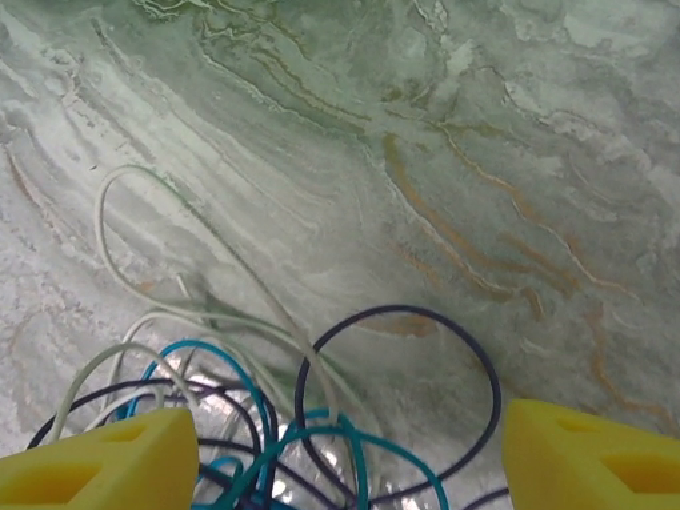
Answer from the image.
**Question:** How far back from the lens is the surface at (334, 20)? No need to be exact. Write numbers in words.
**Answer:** Fourteen centimetres.

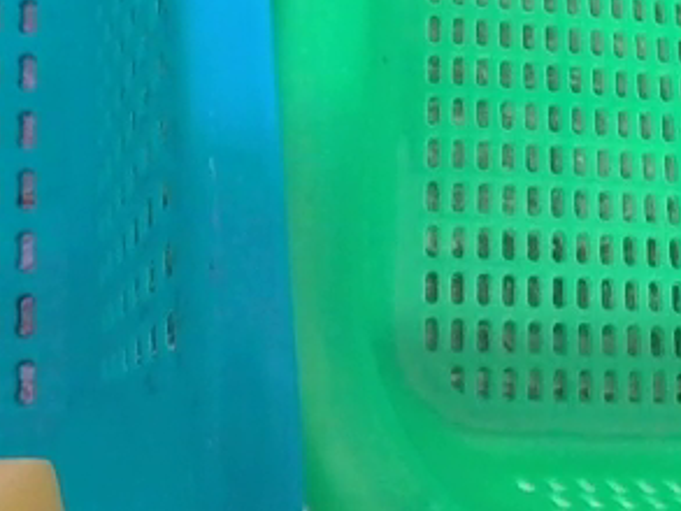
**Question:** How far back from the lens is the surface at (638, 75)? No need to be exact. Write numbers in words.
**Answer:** Twenty-five centimetres.

